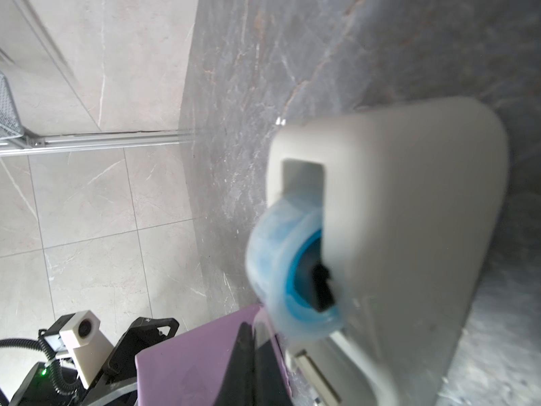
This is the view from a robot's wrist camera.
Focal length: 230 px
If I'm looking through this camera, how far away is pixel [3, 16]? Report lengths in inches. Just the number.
11.3
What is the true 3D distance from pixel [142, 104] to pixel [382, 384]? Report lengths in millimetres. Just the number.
691
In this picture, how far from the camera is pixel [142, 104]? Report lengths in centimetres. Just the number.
57.5
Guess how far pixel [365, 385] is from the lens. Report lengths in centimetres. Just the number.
9.1
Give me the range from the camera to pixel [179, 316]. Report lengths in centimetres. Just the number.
77.0
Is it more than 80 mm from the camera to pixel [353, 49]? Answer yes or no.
yes
